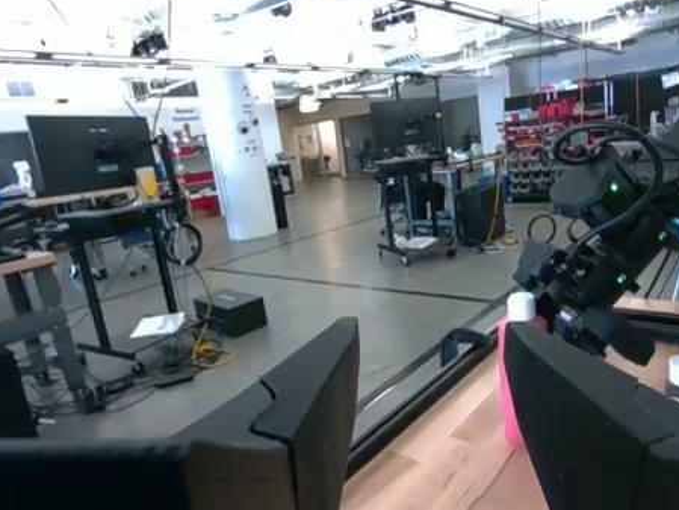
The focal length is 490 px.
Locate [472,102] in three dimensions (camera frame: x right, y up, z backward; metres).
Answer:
(1.403, 1.609, -5.034)

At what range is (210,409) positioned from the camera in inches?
93.20

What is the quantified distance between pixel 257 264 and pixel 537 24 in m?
3.63

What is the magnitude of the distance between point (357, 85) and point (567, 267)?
523.6cm

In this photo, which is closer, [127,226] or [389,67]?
[127,226]

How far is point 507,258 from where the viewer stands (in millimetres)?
3341

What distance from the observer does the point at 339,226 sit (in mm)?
5301

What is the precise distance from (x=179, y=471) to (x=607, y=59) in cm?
593.9

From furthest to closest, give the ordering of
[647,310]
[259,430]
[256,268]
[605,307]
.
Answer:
1. [256,268]
2. [647,310]
3. [605,307]
4. [259,430]

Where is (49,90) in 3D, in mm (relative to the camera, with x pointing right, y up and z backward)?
(-2705, 1547, -4842)

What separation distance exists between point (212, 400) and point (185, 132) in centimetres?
388.9

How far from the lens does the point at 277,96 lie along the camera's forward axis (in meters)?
5.39

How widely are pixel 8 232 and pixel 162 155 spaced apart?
2.906 feet

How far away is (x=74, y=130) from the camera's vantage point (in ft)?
8.96

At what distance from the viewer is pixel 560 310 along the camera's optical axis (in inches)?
18.98

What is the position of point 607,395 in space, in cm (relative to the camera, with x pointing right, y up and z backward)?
(3.9, -2.0, -6.7)

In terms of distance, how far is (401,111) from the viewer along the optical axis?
4.16m

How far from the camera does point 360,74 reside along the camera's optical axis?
5307 millimetres

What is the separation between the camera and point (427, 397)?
1.926 ft

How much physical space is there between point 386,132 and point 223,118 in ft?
6.25

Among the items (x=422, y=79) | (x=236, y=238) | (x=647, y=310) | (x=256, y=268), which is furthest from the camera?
(x=236, y=238)

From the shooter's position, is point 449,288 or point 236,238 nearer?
point 449,288

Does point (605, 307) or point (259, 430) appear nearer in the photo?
point (259, 430)
